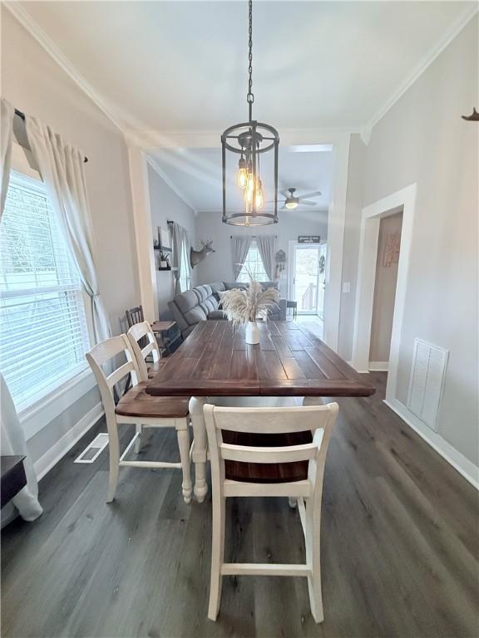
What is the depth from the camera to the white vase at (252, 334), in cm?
177.7
